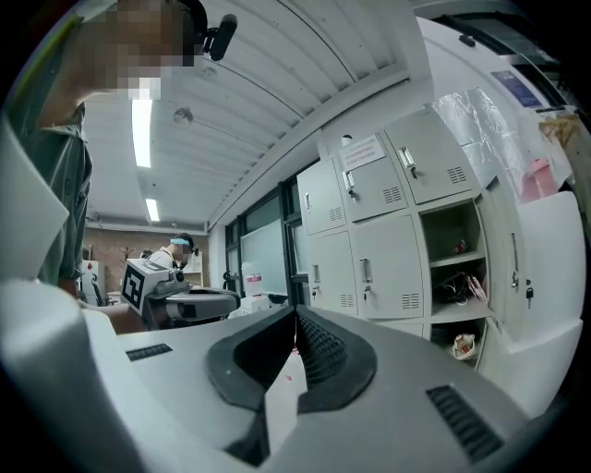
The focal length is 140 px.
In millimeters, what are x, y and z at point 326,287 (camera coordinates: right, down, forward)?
(165, 273, 724)

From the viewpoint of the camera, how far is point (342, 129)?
118.6 centimetres

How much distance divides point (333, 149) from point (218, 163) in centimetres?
178.5

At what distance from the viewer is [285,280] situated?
2067 millimetres

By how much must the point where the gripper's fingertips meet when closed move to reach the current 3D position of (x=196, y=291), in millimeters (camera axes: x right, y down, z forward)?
(-161, 38, 91)

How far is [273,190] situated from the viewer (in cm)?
244.0

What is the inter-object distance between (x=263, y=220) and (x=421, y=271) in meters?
2.63

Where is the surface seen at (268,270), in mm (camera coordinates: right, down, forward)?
(-486, 576, 2400)

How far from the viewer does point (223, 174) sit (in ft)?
7.26

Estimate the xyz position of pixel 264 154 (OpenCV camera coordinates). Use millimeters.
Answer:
(-482, -1276, 1944)

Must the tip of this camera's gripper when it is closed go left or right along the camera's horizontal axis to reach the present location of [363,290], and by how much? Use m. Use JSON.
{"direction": "right", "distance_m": 0.306}

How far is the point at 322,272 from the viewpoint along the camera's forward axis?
29.45 inches

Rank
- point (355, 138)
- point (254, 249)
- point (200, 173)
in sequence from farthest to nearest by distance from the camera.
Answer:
1. point (254, 249)
2. point (200, 173)
3. point (355, 138)

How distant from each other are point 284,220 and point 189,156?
69.96 inches

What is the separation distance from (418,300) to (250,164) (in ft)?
8.40

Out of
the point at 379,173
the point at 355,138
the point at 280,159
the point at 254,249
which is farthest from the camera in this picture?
the point at 254,249

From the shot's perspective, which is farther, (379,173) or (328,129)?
(328,129)

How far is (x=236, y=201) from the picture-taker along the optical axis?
2757 millimetres

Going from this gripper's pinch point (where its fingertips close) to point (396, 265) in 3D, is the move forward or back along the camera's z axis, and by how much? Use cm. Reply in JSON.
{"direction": "forward", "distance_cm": 38.1}

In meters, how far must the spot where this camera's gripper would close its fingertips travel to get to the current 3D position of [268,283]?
2.45

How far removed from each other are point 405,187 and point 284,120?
164.5 cm

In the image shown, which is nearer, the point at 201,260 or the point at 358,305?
the point at 358,305

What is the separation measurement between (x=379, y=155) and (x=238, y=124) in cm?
167.6

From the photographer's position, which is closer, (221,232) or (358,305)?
(358,305)

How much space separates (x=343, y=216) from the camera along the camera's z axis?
683mm

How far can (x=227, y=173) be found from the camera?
2.21 meters

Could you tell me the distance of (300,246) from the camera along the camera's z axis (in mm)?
1953
